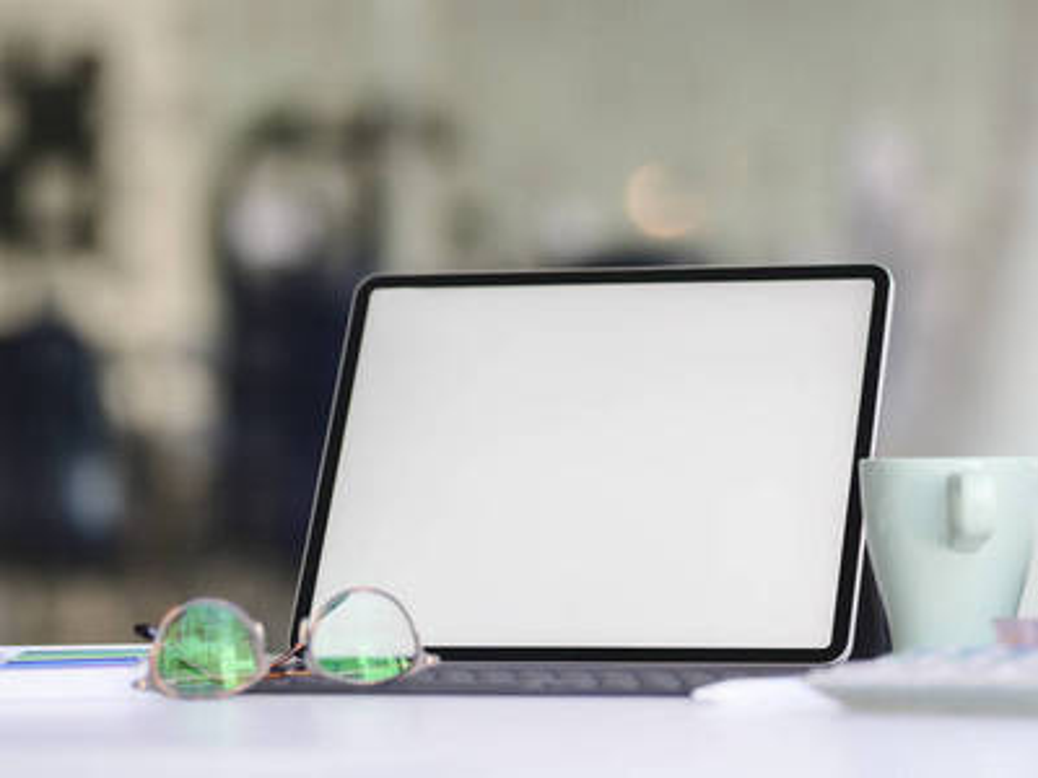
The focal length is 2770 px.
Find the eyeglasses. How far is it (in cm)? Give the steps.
Pixel: (320, 647)
Edge pixels: (149, 657), (419, 636)
Size in the image = √((419 − 149)² + (657 − 636)²) = 271 px
Real size ≈ 12.8 cm
Depth = focal length × real size / size in the image = 2770 × 12.8 / 271 = 130.8 cm
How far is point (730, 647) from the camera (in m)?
1.442
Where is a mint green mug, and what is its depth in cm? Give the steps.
Pixel: (948, 543)
Edge pixels: (932, 647), (964, 457)
Size in the image = √((964 − 932)² + (647 − 457)²) = 193 px
Real size ≈ 9.3 cm
Depth = focal length × real size / size in the image = 2770 × 9.3 / 193 = 133.5 cm
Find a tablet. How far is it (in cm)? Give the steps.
Pixel: (608, 462)
Edge pixels: (323, 478), (868, 447)
Size in the image = √((868 − 323)² + (478 − 447)²) = 546 px
Real size ≈ 29.7 cm
Depth = focal length × real size / size in the image = 2770 × 29.7 / 546 = 150.7 cm
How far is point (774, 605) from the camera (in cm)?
144.4
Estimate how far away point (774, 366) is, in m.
1.505
